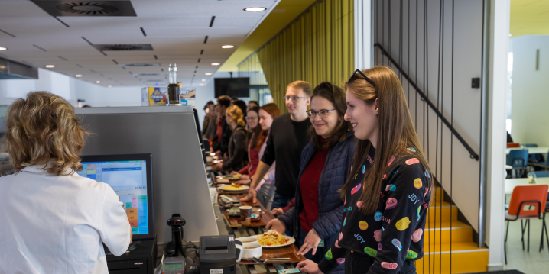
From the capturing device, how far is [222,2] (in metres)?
3.43

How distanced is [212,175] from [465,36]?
3.38 meters

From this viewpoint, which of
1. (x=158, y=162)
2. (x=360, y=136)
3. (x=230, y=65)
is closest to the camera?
(x=360, y=136)

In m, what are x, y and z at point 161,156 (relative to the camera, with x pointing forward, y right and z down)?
(1.96, -0.55, 0.09)

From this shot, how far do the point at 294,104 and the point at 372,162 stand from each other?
5.58ft

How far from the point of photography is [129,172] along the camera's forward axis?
1.68 meters

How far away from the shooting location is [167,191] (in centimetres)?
197

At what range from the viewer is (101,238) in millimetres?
1292

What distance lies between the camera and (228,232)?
2273 millimetres

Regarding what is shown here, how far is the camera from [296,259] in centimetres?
188

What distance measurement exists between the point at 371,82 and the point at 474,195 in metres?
3.87

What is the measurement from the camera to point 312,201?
2.41 meters

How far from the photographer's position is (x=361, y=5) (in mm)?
4369

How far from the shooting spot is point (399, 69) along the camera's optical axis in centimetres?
561

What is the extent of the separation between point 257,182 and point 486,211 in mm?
2565

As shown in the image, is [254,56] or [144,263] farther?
[254,56]

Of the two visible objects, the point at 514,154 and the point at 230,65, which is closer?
the point at 514,154

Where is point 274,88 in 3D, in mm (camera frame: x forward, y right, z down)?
(9317, 6, -1130)

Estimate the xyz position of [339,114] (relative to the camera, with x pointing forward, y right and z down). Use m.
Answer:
(2.28, 0.36, -0.12)

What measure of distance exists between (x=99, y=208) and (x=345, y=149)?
1.32 m

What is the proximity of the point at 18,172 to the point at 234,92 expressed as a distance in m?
12.0

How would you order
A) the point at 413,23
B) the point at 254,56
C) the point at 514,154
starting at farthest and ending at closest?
1. the point at 254,56
2. the point at 514,154
3. the point at 413,23

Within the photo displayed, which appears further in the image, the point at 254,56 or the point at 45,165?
the point at 254,56
